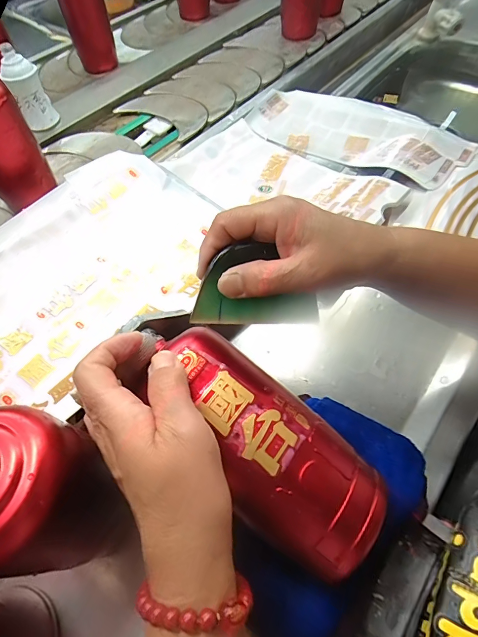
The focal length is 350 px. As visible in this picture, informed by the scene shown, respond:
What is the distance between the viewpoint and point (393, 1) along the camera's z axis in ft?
2.635

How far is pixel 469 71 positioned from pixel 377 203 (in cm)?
68.0

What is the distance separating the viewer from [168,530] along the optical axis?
16.7 centimetres

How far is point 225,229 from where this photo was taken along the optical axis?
224mm

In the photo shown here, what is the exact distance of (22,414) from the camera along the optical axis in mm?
206

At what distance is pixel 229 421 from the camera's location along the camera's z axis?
215 mm

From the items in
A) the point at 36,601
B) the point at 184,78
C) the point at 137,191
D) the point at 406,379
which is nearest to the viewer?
the point at 36,601

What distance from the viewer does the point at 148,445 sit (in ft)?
0.574

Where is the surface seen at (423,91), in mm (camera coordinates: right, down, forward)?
(416, -515, 777)

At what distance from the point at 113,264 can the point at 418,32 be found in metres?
0.897

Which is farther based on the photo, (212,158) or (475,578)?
(212,158)

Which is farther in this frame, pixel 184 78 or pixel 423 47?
pixel 423 47

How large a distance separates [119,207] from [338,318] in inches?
12.01

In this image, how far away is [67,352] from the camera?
0.346 metres

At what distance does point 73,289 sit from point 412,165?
47.9 cm

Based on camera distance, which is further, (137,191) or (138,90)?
(138,90)

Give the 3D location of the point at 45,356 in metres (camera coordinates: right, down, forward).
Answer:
(-0.193, 0.037, 0.344)

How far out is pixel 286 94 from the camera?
0.623m

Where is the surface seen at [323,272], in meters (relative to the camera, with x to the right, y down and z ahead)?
(0.050, -0.028, 0.213)

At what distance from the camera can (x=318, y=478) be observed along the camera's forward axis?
221 millimetres

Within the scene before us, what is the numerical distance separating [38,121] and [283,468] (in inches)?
25.97

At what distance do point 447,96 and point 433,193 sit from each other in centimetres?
45.9

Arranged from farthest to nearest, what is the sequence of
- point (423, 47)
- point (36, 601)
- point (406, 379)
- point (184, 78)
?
point (423, 47) → point (184, 78) → point (406, 379) → point (36, 601)
